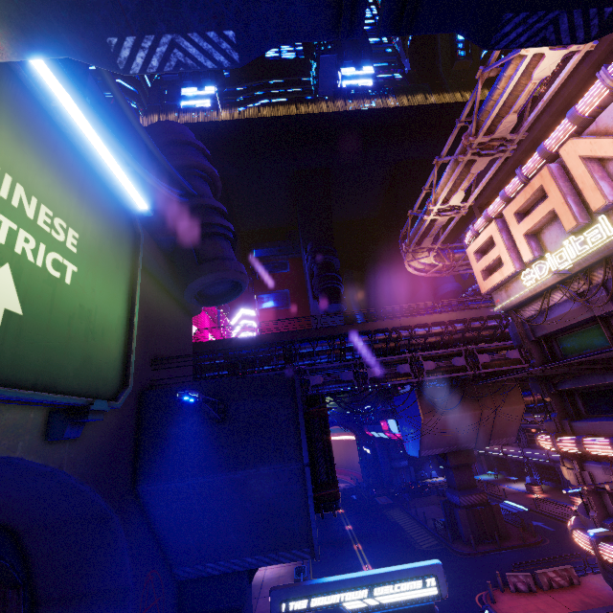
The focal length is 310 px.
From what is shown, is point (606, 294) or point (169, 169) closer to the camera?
point (169, 169)

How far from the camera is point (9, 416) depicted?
5.26 meters

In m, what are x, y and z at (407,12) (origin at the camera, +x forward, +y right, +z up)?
(3.18, 1.05, 3.05)

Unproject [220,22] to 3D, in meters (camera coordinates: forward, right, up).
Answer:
(3.15, -0.88, 2.92)

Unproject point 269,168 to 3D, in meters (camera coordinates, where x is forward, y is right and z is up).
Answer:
(71.06, -8.55, 32.09)

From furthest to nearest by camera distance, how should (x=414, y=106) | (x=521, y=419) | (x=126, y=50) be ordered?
(x=414, y=106) > (x=521, y=419) > (x=126, y=50)

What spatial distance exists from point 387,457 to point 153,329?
53674 mm

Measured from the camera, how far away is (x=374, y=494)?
4912 cm

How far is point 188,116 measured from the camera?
3000 inches

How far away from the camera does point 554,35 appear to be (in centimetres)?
366

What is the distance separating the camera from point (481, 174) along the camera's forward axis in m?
23.7

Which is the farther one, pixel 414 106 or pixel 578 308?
pixel 414 106

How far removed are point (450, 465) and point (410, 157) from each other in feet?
223

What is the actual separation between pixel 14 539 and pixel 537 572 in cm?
2812

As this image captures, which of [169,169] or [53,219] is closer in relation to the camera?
[53,219]

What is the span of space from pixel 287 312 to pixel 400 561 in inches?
2162

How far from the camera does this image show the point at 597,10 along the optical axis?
3.48 m

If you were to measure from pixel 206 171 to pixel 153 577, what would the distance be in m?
14.7

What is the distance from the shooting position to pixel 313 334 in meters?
25.7

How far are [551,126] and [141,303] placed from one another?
24028 mm

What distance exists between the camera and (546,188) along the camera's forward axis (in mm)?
14188

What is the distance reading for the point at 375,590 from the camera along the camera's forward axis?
923 centimetres

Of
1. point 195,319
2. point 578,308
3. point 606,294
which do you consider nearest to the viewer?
point 606,294
